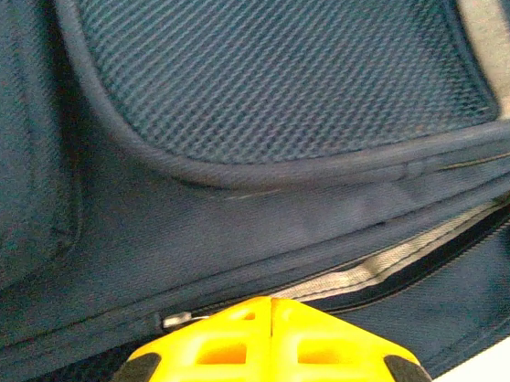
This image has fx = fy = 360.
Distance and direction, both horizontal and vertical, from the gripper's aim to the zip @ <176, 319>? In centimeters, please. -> left by 2.5 and down by 0.2
